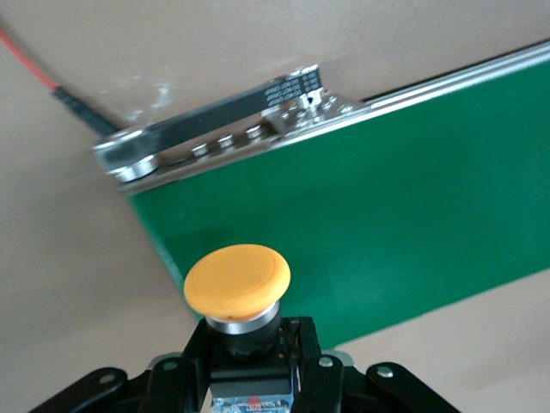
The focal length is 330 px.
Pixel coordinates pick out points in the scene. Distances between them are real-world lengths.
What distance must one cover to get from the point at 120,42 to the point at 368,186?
0.166 m

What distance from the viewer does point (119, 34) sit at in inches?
7.54

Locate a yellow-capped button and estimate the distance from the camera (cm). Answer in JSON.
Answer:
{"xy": [238, 284], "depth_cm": 11.5}

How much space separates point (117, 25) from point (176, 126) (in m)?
0.083

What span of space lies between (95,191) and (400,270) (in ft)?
0.688

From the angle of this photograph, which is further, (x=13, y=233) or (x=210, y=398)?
(x=13, y=233)

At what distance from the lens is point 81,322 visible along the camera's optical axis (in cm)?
26.9

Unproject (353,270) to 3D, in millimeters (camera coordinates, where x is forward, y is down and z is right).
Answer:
(205, 37, 47)

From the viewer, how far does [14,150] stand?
0.207 meters

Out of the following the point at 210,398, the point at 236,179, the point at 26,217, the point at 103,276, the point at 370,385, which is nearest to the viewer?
the point at 370,385

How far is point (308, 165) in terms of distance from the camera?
0.566ft

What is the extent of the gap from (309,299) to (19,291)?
21.7cm

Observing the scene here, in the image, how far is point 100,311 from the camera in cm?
26.8

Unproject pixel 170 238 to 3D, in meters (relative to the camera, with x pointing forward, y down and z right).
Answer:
(0.178, 0.015, -0.057)

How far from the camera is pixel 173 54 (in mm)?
201

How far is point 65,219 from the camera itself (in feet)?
0.760

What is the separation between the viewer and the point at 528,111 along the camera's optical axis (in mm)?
181

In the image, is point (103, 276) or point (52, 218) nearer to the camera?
point (52, 218)
